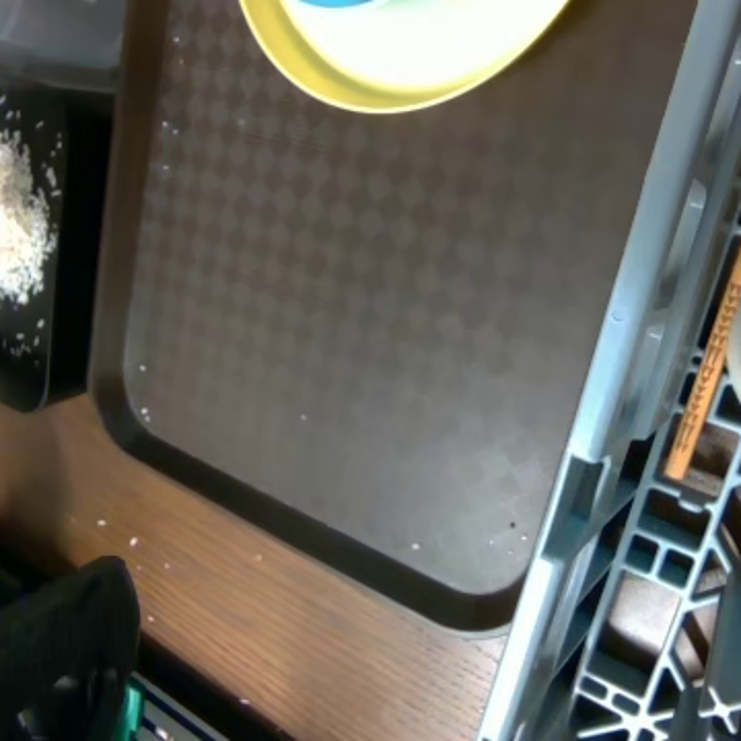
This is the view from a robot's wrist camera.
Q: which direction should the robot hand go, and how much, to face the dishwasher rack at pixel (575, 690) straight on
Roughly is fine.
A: Right: 0.05 m, down: 0.17 m
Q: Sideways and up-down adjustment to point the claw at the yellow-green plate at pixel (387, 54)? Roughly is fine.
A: Left: 0.03 m, up: 0.07 m
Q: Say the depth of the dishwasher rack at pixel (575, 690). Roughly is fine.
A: ~0.28 m
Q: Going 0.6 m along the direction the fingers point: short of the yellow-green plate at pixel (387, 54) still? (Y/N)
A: N
